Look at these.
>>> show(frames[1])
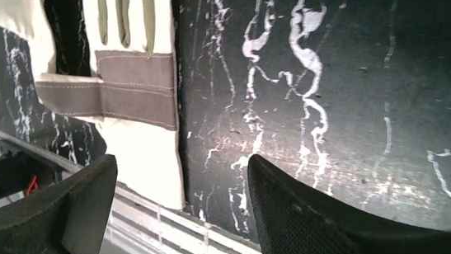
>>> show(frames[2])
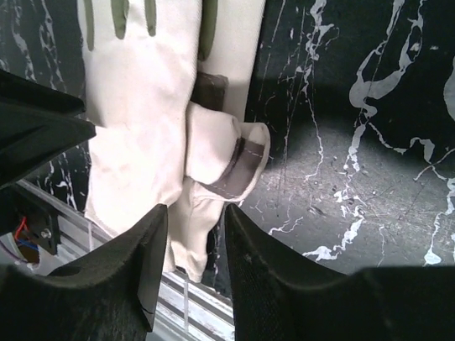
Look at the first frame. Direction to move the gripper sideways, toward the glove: left.
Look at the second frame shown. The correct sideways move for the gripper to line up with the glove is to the left.
